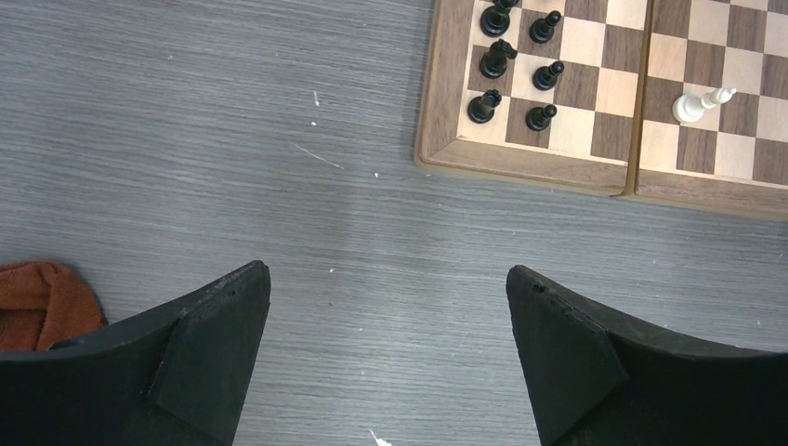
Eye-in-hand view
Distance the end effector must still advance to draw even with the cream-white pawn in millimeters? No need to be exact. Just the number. 150
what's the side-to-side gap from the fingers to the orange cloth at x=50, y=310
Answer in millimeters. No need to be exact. 202 left
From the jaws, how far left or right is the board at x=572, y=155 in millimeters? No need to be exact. 123 right
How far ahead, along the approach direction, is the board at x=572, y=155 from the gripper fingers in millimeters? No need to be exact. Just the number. 126
